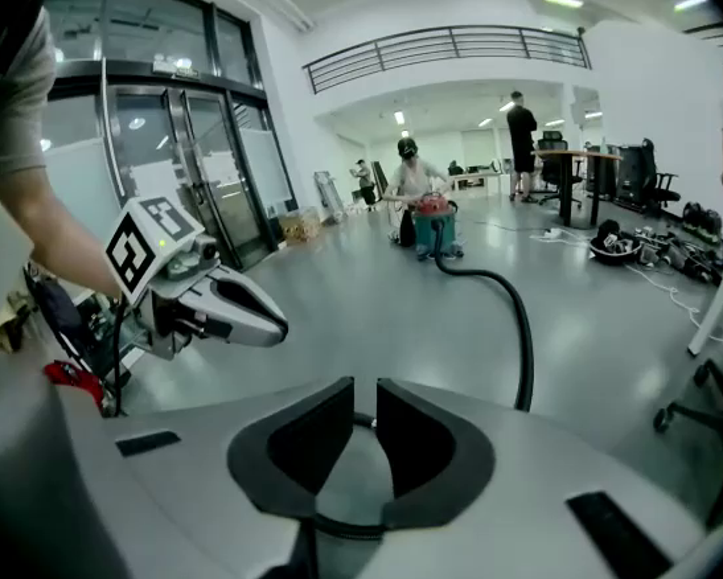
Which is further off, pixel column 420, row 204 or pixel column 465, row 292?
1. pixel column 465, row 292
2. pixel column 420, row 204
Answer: 2. pixel column 420, row 204
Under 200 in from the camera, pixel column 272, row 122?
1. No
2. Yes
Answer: 2. Yes
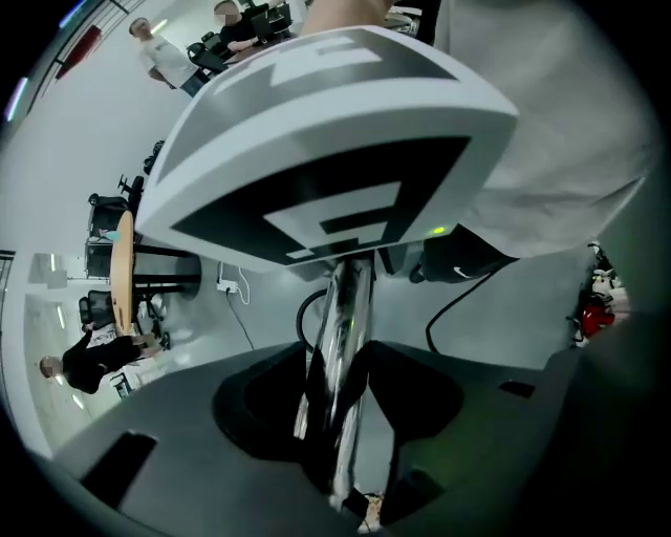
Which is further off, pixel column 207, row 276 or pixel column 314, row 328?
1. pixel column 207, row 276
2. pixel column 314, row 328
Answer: 1. pixel column 207, row 276
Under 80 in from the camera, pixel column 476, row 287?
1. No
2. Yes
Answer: 2. Yes
